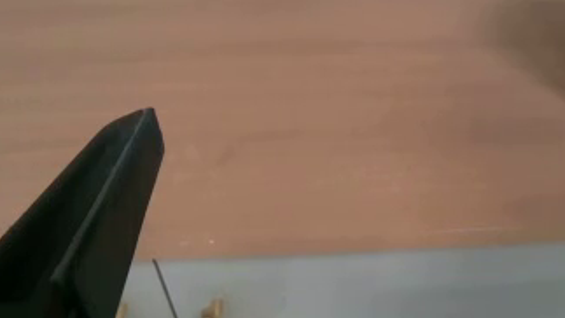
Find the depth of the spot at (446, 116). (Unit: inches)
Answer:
about 19.5 in
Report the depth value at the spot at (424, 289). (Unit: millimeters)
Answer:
about 460 mm
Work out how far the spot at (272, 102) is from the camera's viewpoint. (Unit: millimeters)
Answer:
about 528 mm
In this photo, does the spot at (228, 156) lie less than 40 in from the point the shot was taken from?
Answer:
yep
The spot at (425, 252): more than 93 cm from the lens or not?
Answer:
nope
